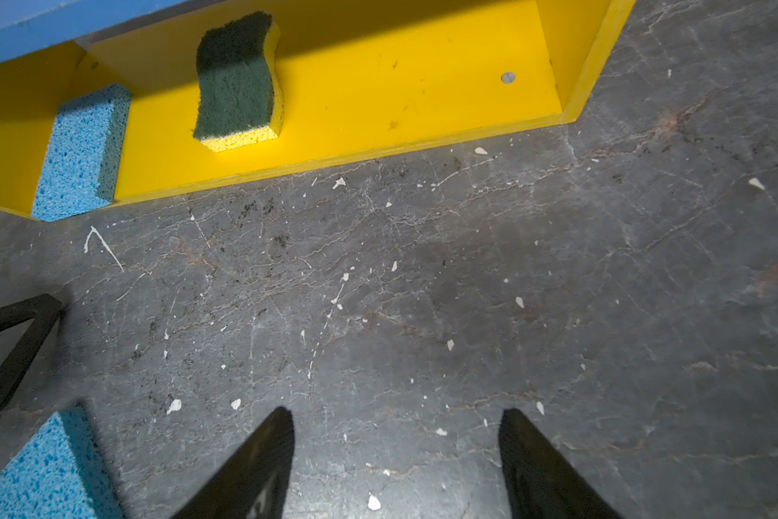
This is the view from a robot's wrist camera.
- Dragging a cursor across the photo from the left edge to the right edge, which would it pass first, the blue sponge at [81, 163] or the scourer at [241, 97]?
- the blue sponge
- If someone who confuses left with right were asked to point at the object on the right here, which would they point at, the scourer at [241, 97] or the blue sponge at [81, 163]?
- the blue sponge
